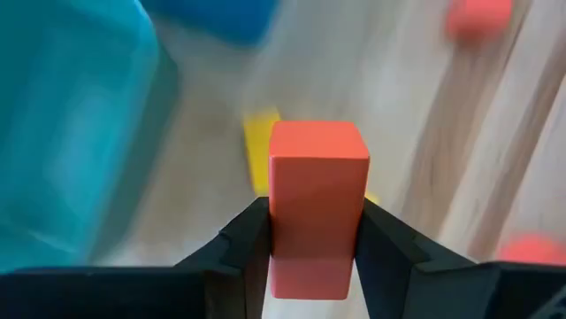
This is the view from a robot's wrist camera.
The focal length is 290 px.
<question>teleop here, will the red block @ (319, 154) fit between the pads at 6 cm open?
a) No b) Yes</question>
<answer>b)</answer>
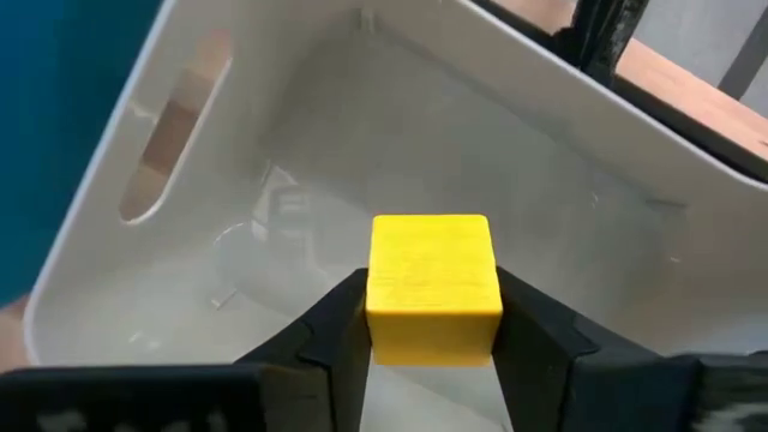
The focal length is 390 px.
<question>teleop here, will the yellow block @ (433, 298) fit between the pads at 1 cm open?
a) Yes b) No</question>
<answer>b)</answer>
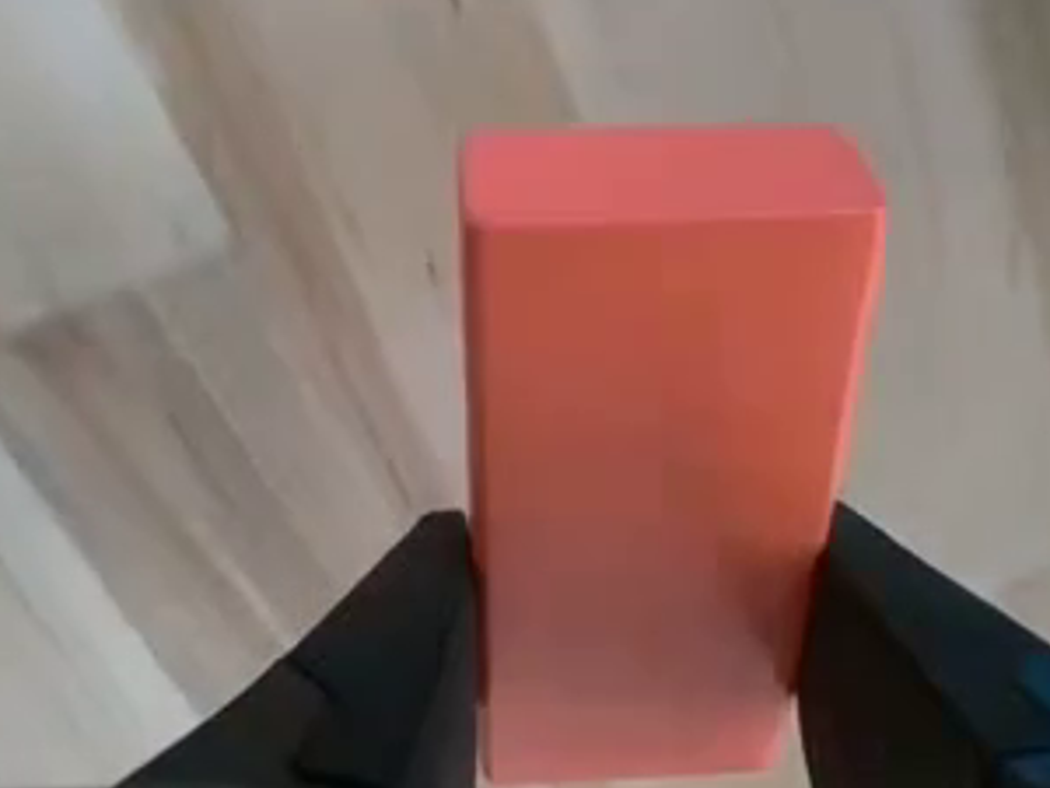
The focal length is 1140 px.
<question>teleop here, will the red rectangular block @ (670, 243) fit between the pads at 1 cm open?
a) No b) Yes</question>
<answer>a)</answer>
